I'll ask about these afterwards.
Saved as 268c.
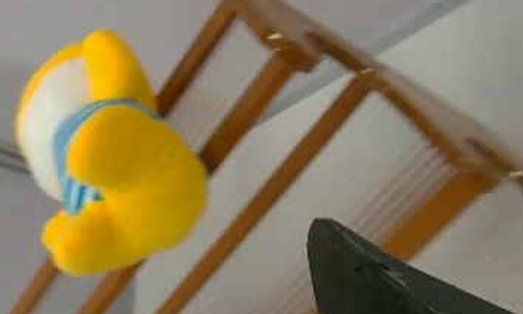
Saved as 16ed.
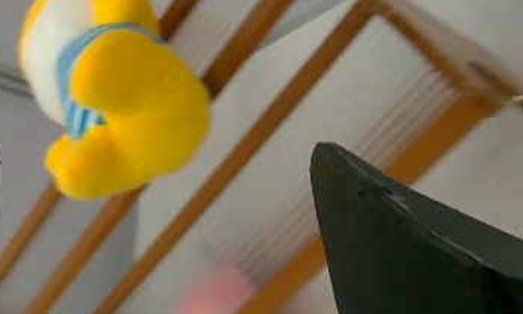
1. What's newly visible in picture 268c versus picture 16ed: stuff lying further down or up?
up
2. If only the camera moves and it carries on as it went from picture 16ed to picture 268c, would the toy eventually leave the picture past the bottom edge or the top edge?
the bottom edge
